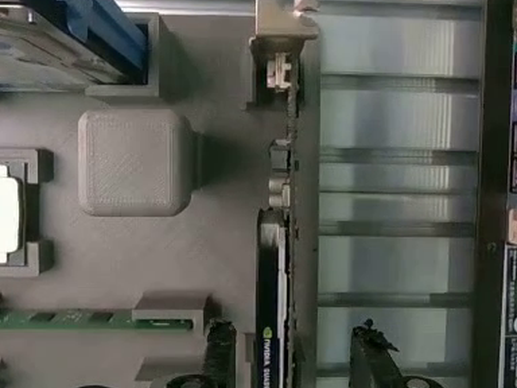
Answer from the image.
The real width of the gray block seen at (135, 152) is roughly 3.1 centimetres.
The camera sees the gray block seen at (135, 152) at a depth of 14.0 centimetres.
